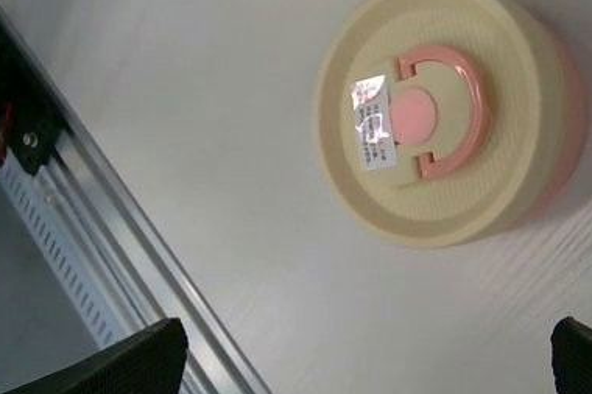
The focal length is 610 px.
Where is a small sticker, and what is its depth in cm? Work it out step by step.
Location: (371, 92)
Opposite edges: (368, 79), (379, 169)
Size in the image = sqrt((379 - 368)^2 + (169 - 79)^2) = 91 px
Real size ≈ 4.0 cm
Depth = focal length * real size / size in the image = 610 * 4.0 / 91 = 26.8 cm
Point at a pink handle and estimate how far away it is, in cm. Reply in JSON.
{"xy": [433, 167], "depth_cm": 26.1}
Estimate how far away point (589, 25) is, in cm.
27.9
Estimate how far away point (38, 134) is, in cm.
53.4
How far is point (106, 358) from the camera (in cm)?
11.3
